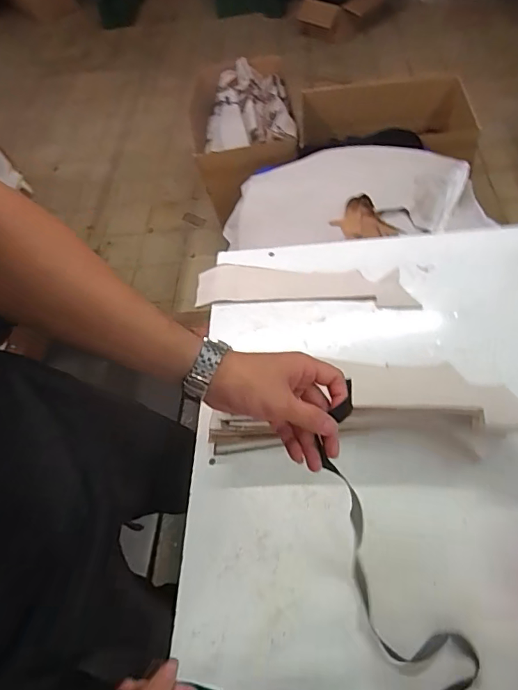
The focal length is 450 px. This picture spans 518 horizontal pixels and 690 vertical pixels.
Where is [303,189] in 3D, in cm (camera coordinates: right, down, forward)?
(12.9, -45.5, 126.0)

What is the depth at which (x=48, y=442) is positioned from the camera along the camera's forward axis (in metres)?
0.322

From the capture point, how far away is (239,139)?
1717 mm

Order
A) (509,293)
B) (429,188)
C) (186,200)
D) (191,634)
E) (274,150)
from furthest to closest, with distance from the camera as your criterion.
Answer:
(186,200)
(274,150)
(429,188)
(509,293)
(191,634)

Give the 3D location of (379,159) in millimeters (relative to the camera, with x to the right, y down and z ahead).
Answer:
(342, -528, 1196)

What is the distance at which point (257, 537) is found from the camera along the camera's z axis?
2.244 feet

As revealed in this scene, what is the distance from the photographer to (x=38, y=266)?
1.220 feet

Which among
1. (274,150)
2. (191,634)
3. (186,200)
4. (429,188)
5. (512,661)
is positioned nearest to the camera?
(512,661)

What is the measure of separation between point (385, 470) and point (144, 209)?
6.286 ft

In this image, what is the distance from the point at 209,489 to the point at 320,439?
0.328 meters

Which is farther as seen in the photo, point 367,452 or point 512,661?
point 367,452

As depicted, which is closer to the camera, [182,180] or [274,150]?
[274,150]

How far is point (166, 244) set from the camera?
2.025 m

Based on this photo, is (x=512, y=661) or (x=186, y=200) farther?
(x=186, y=200)

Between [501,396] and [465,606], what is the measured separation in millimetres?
266

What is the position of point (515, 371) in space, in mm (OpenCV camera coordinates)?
(445, 45, 747)

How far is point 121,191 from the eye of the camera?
7.448ft

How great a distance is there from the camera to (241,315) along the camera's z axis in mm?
881

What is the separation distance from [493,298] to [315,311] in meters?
0.338

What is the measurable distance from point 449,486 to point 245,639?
33.7 centimetres

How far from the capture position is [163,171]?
2.257 meters

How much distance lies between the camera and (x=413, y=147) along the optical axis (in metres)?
1.293

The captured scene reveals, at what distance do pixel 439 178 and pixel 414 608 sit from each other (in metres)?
1.021
